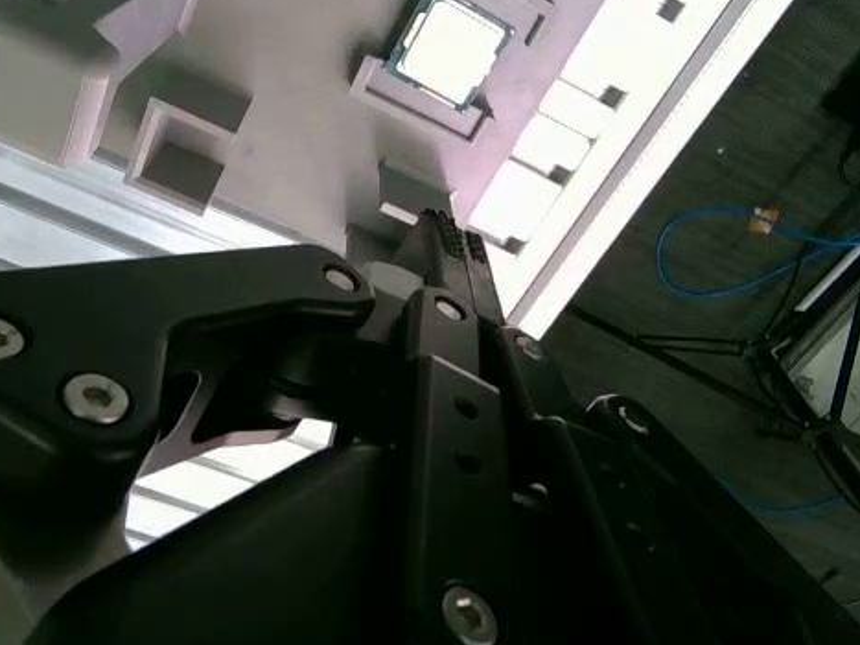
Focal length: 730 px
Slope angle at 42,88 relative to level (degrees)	1
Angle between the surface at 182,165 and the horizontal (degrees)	87
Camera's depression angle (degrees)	55
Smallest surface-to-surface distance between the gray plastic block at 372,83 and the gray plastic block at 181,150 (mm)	42
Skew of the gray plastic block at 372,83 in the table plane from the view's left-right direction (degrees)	28
